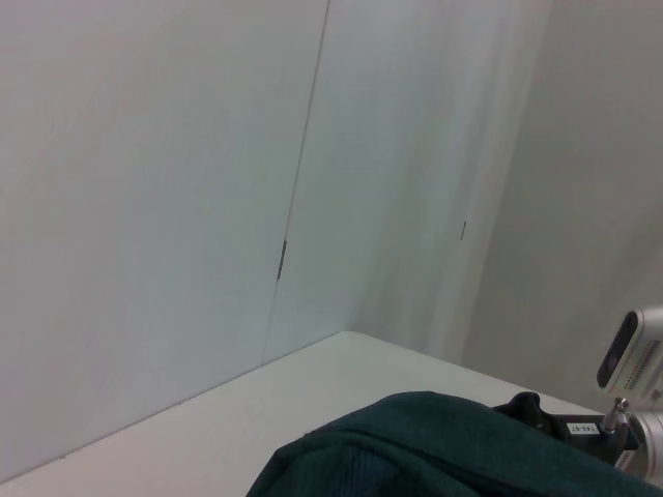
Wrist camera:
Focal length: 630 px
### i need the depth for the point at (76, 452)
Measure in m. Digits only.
0.458

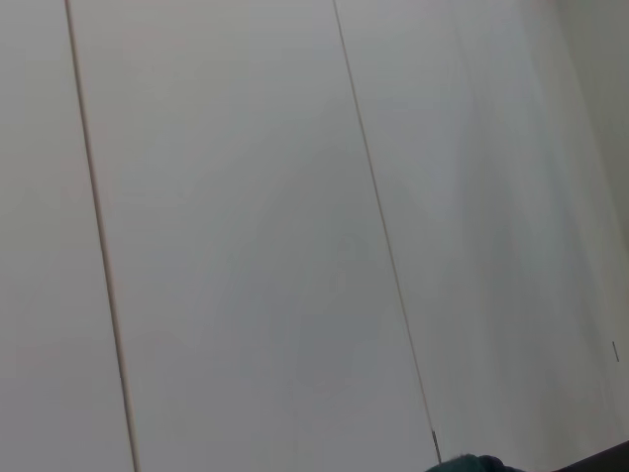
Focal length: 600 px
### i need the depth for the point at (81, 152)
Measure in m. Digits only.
0.435

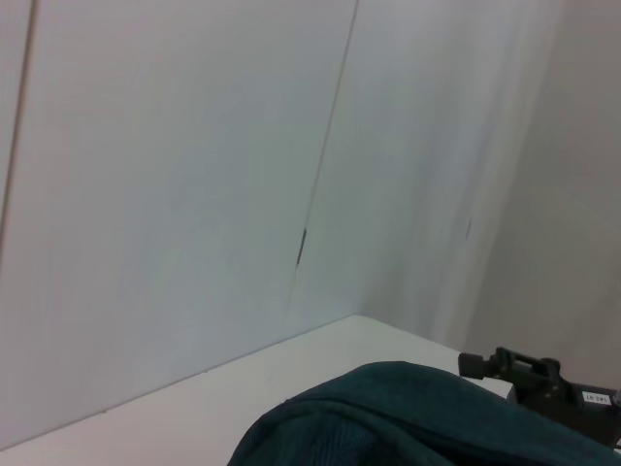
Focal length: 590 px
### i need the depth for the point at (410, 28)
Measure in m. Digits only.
0.752

